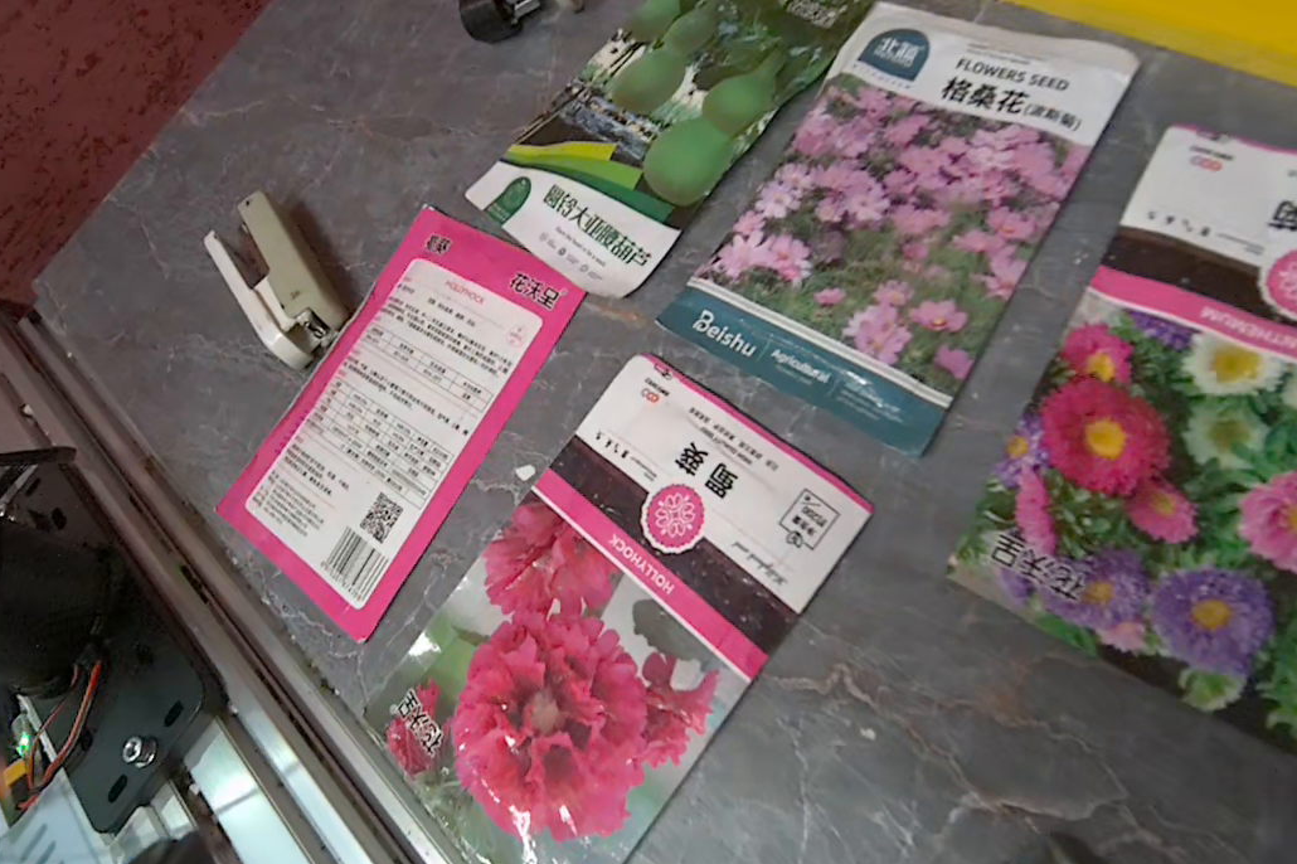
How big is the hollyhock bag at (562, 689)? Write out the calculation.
Physical span: about 17.6 cm
Edge pixels: (454, 843), (751, 424)
Apparent span = sqrt((751 - 454)^2 + (843 - 424)^2) = 514 px
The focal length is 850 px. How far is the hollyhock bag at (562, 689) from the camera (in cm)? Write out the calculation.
Distance = focal length * physical span / apparent span = 850 * 17.6 / 514 = 29.1 cm
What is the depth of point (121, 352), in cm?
49.4
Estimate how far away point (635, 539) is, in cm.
31.6
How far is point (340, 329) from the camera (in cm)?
41.9
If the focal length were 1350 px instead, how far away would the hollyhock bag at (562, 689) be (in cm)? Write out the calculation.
Distance = focal length * physical span / apparent span = 1350 * 17.6 / 514 = 46.2 cm
